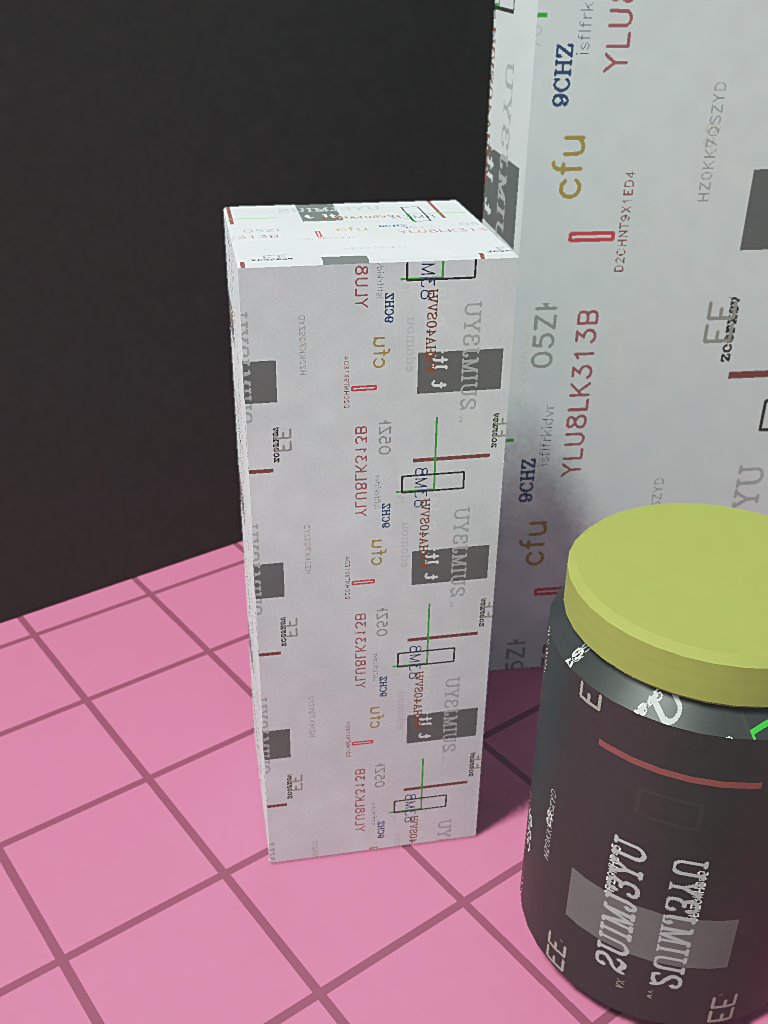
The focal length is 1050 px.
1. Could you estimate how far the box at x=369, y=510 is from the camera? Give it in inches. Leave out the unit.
11.6
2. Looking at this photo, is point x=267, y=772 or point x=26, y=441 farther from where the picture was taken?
point x=26, y=441
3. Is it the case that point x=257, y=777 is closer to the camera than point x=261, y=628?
no
